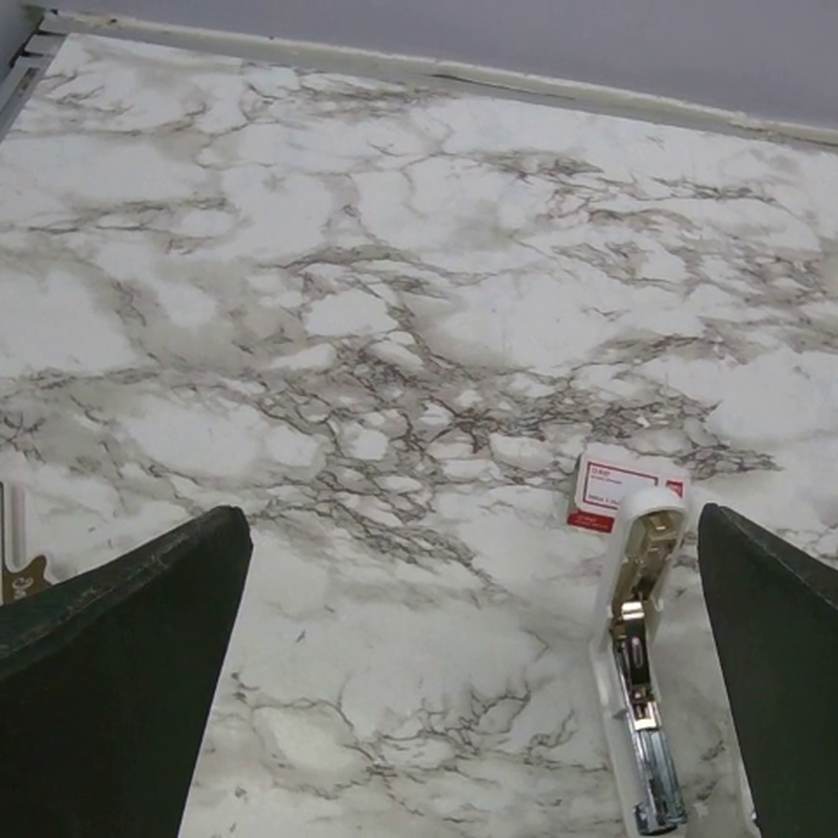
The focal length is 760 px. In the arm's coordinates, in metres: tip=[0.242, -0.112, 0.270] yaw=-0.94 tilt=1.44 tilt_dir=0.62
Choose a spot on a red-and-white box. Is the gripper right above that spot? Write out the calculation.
Red-and-white box: at (617, 472)
Spot straight below the gripper: (409, 752)
Error right in the image ~ 0.109 m
Error up in the image ~ 0.152 m
Image right, in the arm's axes = (cos(yaw), sin(yaw)) = (cos(-0.94), sin(-0.94)) = (0.590, -0.808)
Image up, in the arm's axes = (-sin(yaw), cos(yaw)) = (0.808, 0.590)
Move = error right * image right + error up * image up = 0.109 * (0.590, -0.808) + 0.152 * (0.808, 0.590) = (0.187, 0.002) m
Goal = tip + move = (0.242, -0.112) + (0.187, 0.002) = (0.429, -0.110) m
Distance to move = sqrt(0.187**2 + 0.002**2) = 0.187 m
Lined up (within 0.02 m)? 0.187 >= 0.02, so no
